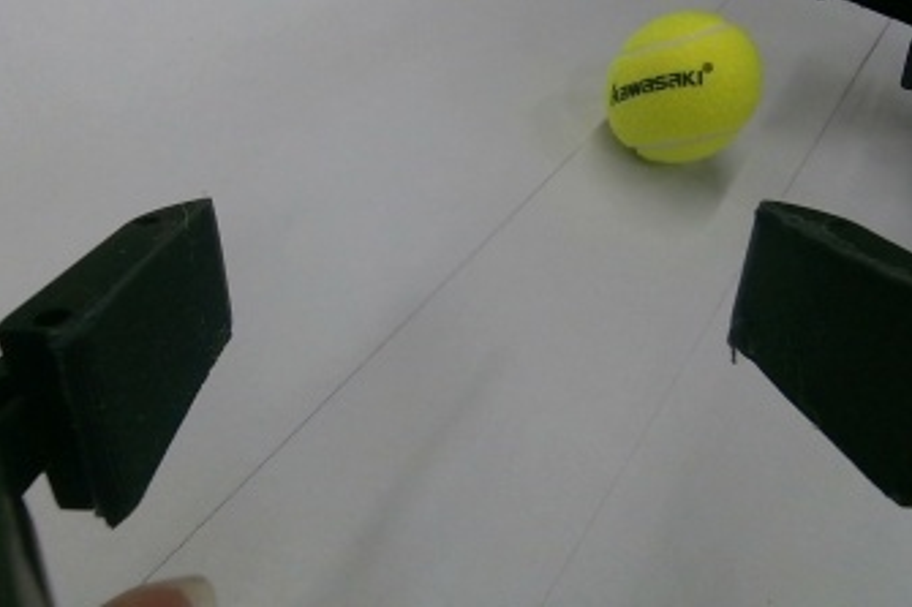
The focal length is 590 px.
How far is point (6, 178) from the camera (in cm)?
23.3
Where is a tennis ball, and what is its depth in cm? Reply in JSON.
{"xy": [687, 77], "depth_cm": 24.3}
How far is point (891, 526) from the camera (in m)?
0.201
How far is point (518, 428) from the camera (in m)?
0.203
